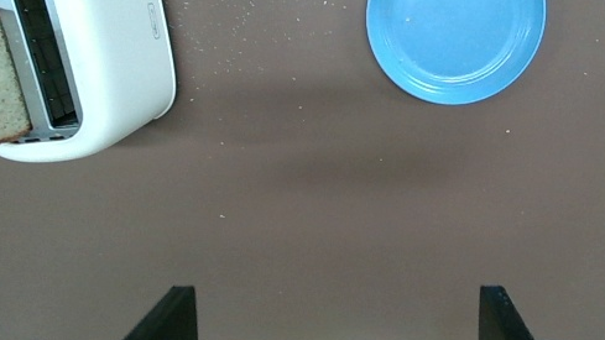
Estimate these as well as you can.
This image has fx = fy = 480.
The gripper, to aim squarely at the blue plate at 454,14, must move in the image up.
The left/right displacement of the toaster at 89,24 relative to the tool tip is 22.5 cm to the left.
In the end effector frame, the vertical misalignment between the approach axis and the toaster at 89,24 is 11.7 cm up.
